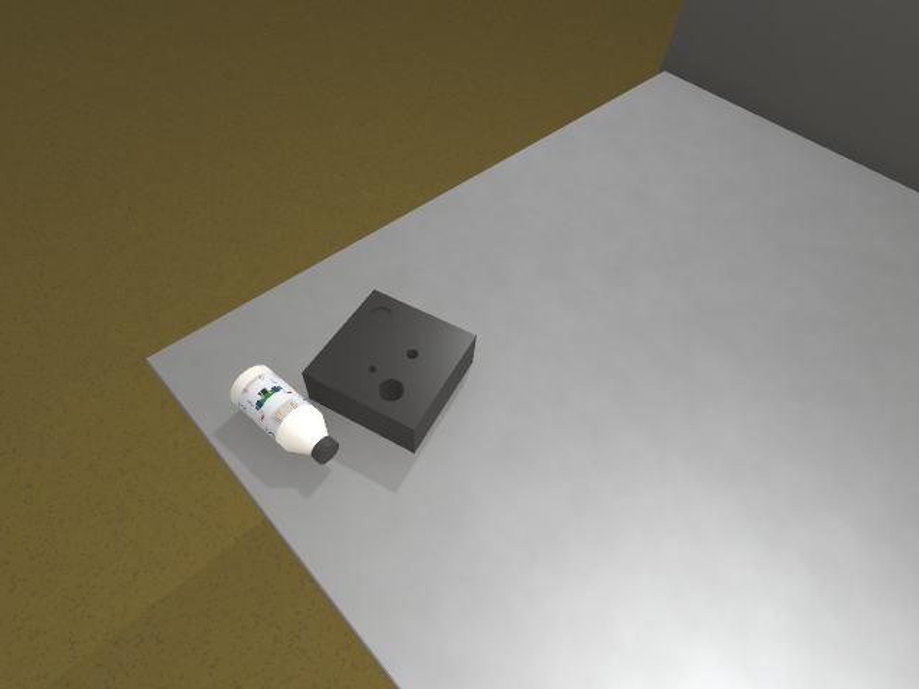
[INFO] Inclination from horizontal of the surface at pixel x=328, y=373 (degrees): 0
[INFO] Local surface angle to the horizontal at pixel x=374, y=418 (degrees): 89
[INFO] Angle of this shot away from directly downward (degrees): 37
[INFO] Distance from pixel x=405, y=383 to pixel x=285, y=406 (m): 0.136
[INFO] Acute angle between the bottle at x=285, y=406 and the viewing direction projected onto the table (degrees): 55
